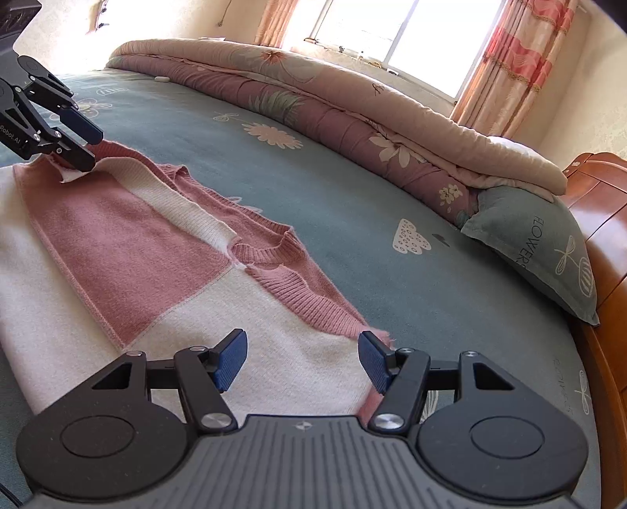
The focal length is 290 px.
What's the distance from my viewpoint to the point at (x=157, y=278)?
Approximately 0.208 m
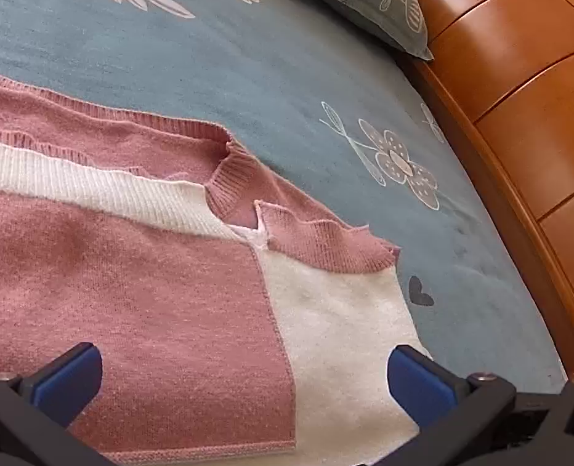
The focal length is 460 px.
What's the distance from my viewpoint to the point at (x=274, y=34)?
Approximately 0.591 m
